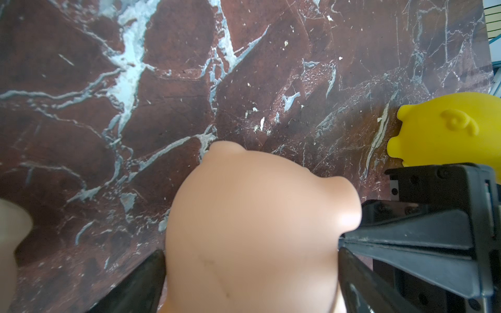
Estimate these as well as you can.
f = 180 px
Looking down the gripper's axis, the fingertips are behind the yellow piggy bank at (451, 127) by 117 millimeters.
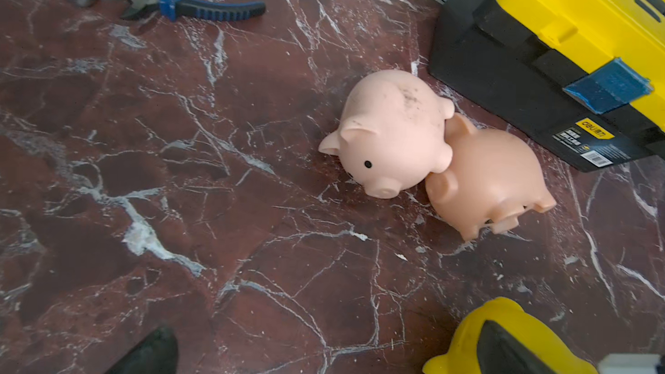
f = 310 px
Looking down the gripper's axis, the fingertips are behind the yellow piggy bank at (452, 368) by 103 millimeters.
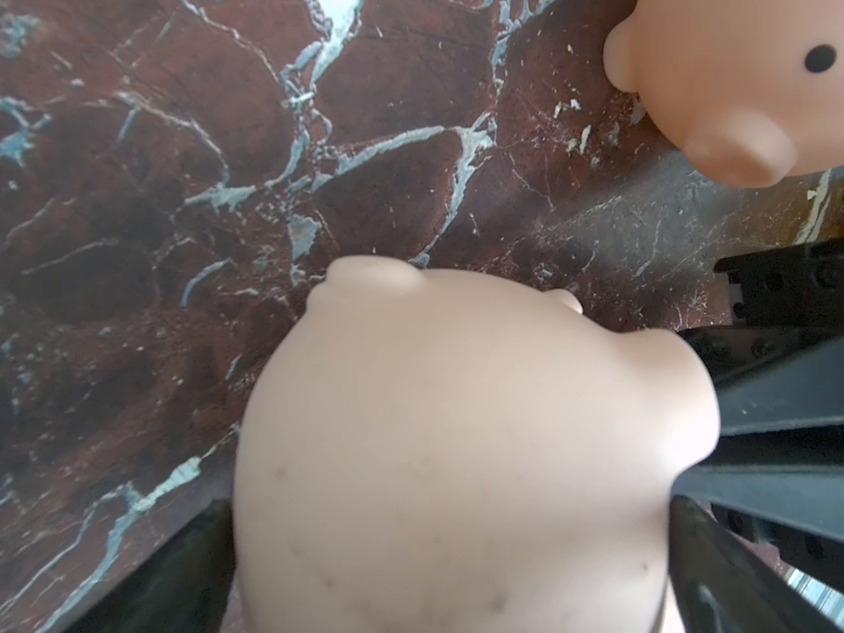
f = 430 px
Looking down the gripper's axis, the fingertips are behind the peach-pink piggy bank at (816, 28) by 73 millimeters.
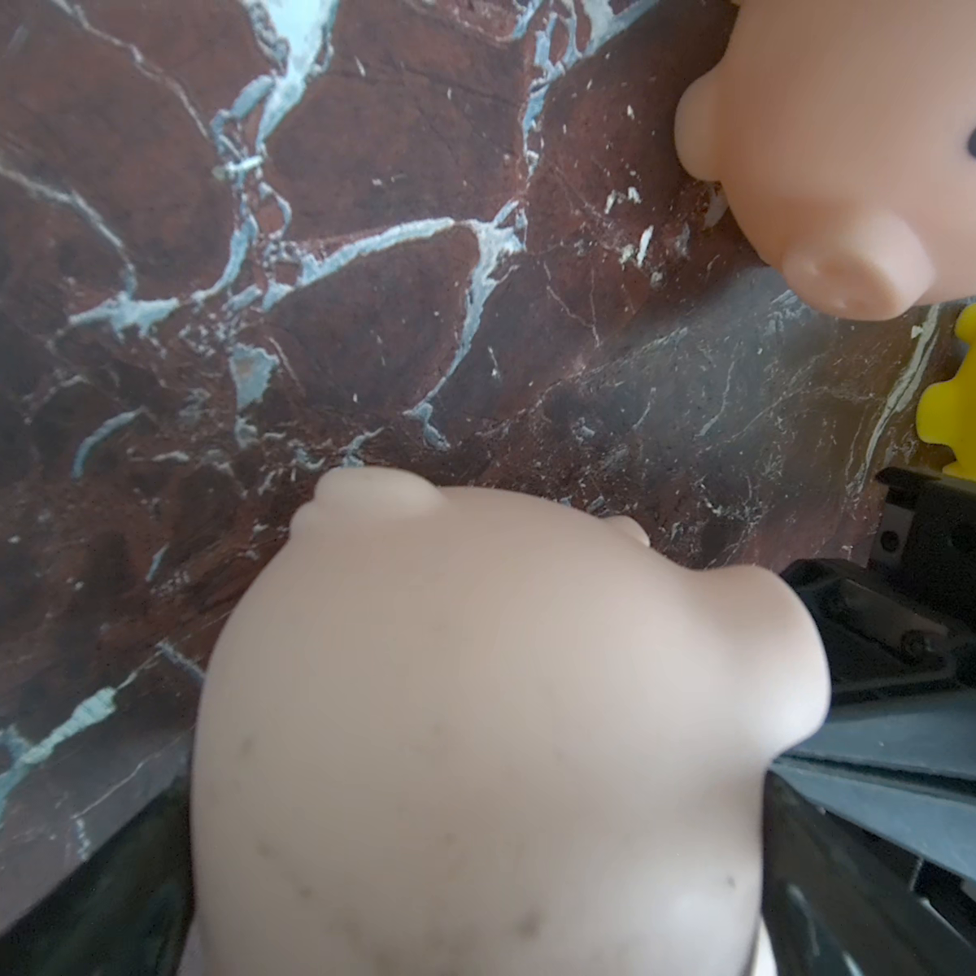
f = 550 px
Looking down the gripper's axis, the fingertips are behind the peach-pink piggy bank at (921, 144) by 73 millimeters.
